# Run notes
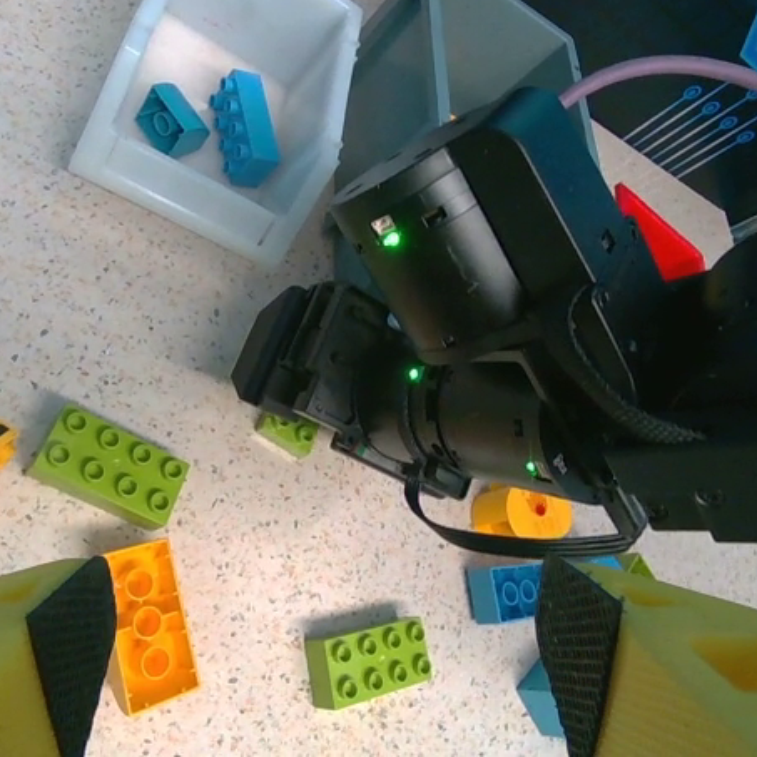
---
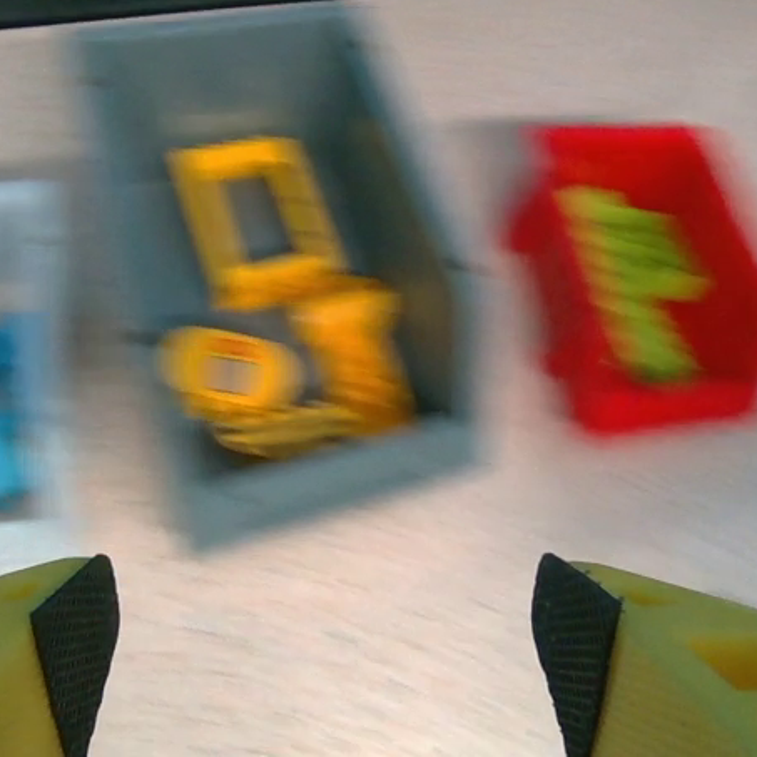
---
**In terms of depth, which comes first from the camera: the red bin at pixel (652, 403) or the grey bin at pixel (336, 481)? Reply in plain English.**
Of the grey bin at pixel (336, 481) and the red bin at pixel (652, 403), the one nearer the lens is the grey bin.

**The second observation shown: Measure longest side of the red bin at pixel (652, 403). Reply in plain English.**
Lengthwise, the red bin at pixel (652, 403) comes in at around 18 cm.

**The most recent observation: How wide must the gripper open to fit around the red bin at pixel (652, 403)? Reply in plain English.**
Edge to edge, the red bin at pixel (652, 403) spans 12 cm.

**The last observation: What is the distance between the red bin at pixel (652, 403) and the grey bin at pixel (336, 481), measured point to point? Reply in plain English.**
The grey bin at pixel (336, 481) lies at a distance from the red bin at pixel (652, 403) of about 18 cm.

